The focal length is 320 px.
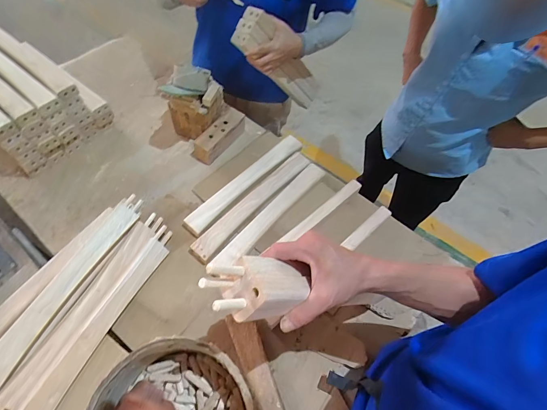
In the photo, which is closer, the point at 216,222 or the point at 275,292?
the point at 275,292

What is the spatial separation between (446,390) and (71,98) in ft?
2.729

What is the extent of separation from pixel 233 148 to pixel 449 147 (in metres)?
0.560

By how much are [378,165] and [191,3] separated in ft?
3.088

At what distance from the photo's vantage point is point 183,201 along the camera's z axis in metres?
0.738

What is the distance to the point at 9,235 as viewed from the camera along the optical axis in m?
0.643

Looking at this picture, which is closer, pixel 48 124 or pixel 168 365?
pixel 168 365

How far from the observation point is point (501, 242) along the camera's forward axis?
70.88 inches

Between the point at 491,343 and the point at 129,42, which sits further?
the point at 129,42

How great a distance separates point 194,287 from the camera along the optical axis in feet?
2.123

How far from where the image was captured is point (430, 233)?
64.45 inches

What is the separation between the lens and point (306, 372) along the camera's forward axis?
1.944 feet

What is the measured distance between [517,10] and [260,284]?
781 mm

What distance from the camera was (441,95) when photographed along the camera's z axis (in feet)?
2.569

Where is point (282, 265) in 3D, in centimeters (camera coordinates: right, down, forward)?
(0.9, 7.2, 37.8)

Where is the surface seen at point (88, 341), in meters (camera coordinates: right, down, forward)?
(-0.327, 0.239, 0.529)

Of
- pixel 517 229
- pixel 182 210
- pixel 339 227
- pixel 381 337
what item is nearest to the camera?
pixel 381 337

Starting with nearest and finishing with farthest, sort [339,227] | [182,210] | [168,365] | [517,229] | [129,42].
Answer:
[168,365], [182,210], [339,227], [129,42], [517,229]

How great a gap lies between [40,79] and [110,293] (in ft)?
1.631

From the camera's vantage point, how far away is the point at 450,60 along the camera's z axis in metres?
0.794

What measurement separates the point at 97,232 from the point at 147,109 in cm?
40.7

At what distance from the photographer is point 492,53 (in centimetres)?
67.9

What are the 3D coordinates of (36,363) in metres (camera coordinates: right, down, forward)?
(-0.387, 0.258, 0.483)
